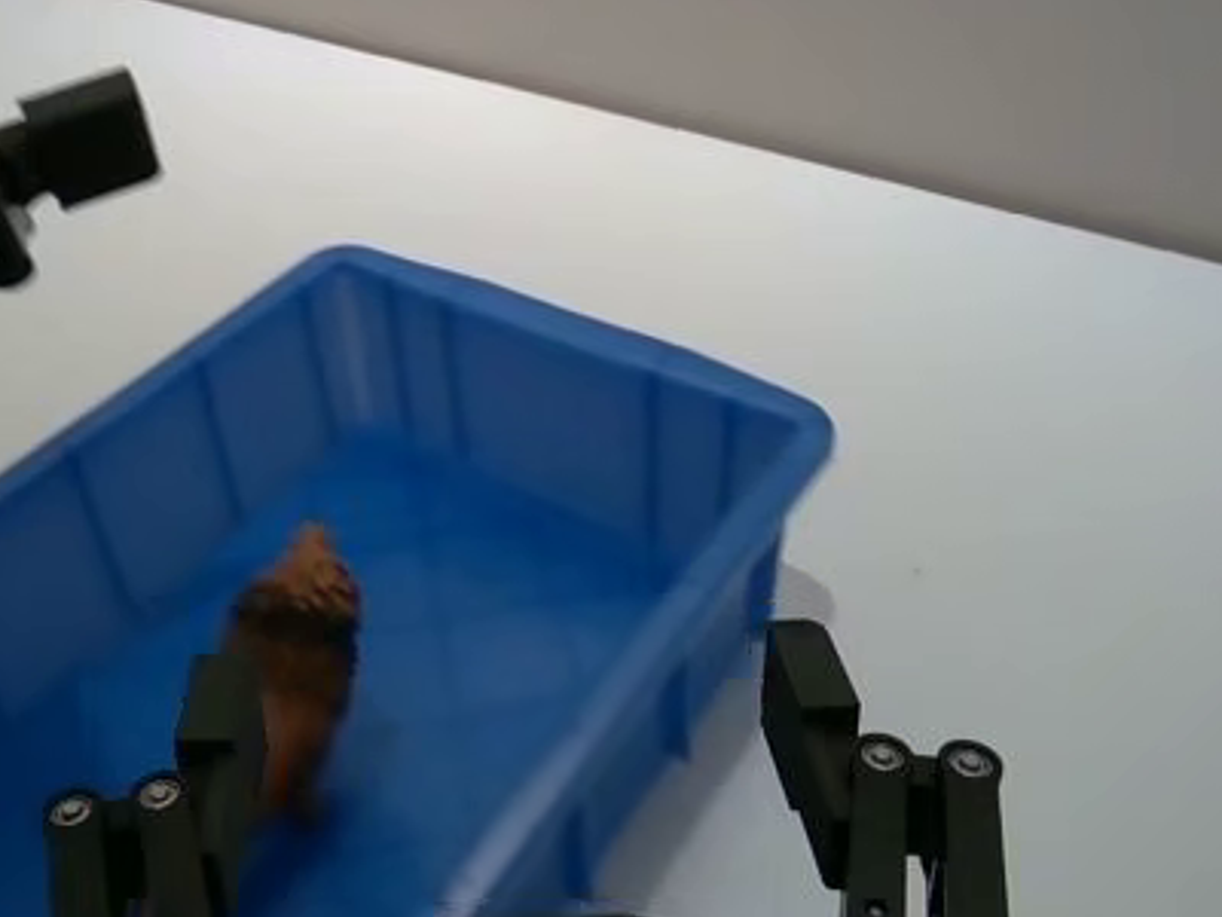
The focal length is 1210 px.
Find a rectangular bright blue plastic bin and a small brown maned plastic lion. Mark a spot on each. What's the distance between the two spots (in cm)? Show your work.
Rectangular bright blue plastic bin: at (560, 359), depth ≈ 35.7 cm
Small brown maned plastic lion: at (307, 652), depth ≈ 28.9 cm
Gap in the image plane ≈ 9.6 cm
Depth gap = 35.7 - 28.9 = 6.8 cm
Total distance = sqrt(gap in the image plane^2 + depth gap^2) = sqrt(9.6^2 + 6.8^2) = 11.8 cm
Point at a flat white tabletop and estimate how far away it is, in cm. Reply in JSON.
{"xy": [1095, 456], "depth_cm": 39.6}
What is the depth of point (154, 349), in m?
0.488
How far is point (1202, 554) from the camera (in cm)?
35.9
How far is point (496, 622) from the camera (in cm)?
35.9
